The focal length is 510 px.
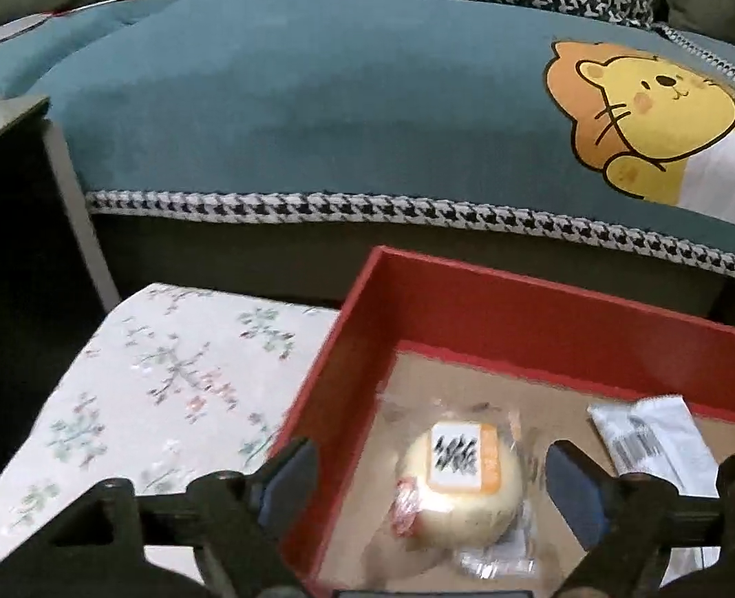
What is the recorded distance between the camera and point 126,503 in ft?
0.269

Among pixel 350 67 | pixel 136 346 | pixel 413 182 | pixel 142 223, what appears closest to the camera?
pixel 136 346

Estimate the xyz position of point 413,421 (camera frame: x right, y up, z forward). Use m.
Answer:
(0.025, -0.067, 0.276)

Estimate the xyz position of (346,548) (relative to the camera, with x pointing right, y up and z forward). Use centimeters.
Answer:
(-1.2, -11.7, 22.3)

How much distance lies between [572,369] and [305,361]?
0.163 m

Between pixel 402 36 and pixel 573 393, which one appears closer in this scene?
pixel 573 393

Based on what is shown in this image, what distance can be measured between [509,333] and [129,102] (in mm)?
368

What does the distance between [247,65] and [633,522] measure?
41.0cm

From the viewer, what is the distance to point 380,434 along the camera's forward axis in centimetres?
27.0

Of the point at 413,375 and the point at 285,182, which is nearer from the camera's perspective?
the point at 413,375

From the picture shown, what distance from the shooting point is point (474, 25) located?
419 mm

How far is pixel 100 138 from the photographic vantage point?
41.1 cm

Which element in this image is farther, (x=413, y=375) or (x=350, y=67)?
(x=350, y=67)

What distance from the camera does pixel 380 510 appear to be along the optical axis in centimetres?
23.7

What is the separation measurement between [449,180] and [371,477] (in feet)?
0.818

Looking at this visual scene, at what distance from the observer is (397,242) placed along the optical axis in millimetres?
445

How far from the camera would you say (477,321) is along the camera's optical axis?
29.0cm

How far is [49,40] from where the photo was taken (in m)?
0.538

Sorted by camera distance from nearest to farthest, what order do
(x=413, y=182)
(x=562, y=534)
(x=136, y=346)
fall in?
(x=562, y=534) → (x=136, y=346) → (x=413, y=182)

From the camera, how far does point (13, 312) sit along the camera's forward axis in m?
0.416

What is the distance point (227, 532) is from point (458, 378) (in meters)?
0.234

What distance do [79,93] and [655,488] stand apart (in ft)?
1.654

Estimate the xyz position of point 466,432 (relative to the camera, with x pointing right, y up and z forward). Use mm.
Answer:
(43, -59, 220)
